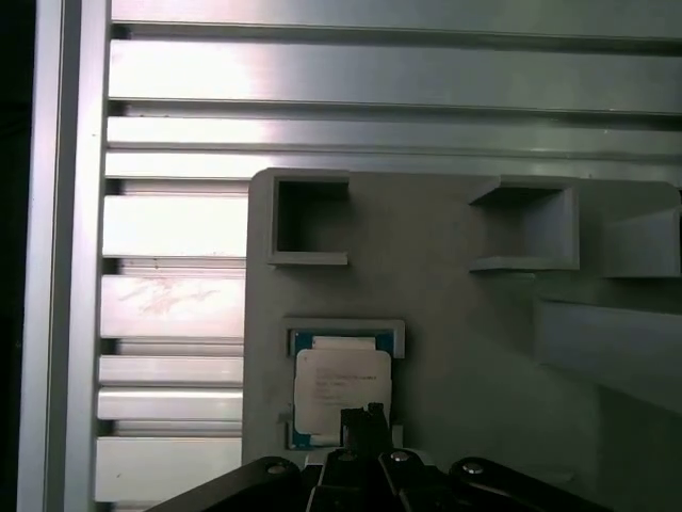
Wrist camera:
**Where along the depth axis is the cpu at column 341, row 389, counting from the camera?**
About 18.9 centimetres

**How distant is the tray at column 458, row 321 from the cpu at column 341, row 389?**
About 6.6 centimetres

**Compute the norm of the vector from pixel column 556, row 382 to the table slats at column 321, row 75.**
About 19.4 centimetres

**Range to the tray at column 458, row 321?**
About 20.7 centimetres

